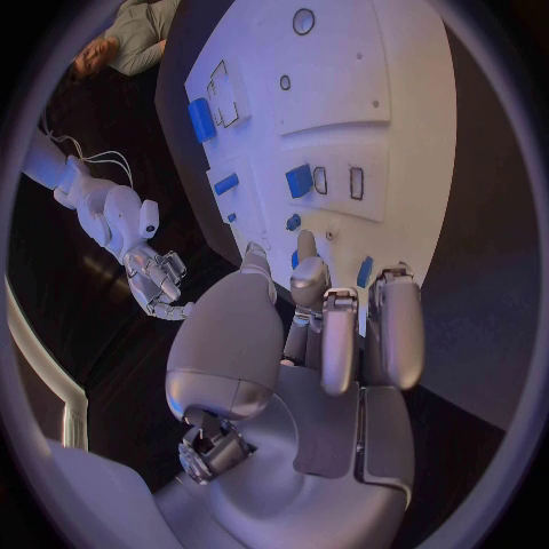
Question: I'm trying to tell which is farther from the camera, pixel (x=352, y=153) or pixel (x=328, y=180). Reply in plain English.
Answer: Between pixel (x=352, y=153) and pixel (x=328, y=180), the more distant from the lens is pixel (x=328, y=180).

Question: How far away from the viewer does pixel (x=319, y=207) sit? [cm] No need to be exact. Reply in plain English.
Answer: In camera coordinates, pixel (x=319, y=207) has a depth of 16 cm.

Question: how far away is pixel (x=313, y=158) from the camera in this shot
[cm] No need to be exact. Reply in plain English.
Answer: In this image, the depth of pixel (x=313, y=158) is roughly 13 cm.

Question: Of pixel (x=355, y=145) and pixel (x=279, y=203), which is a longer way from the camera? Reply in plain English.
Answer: Of the pair pixel (x=355, y=145) and pixel (x=279, y=203), the one farther out is pixel (x=279, y=203).

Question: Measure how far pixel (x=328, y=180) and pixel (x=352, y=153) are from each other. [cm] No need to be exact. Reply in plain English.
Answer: distance from pixel (x=328, y=180) to pixel (x=352, y=153) is roughly 3 cm

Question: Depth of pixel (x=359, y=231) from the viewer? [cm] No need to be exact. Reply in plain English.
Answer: The distance from the camera to pixel (x=359, y=231) is 14 cm.

